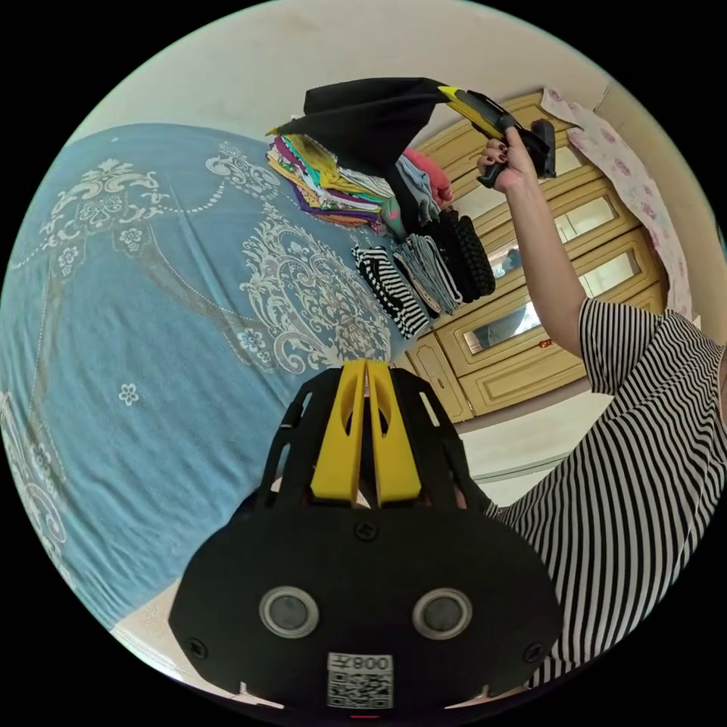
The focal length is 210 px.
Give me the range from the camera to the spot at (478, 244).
0.856 meters.

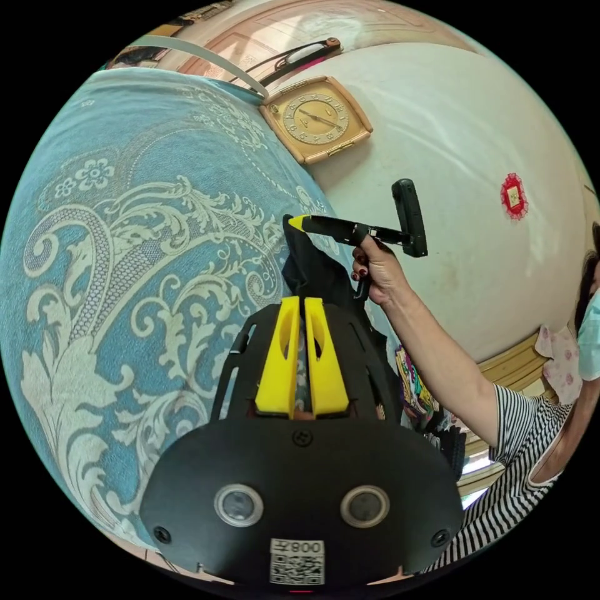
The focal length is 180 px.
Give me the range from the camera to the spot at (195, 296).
0.137 meters.

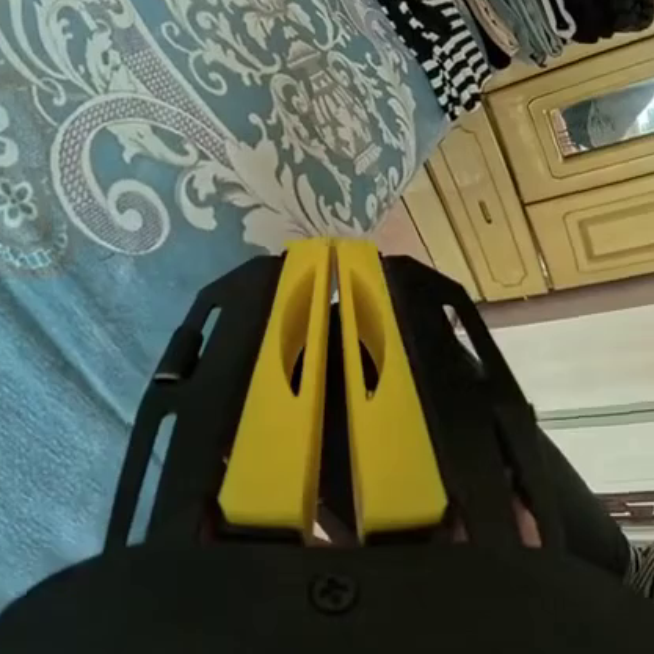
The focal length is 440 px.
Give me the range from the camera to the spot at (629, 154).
1.200 meters.

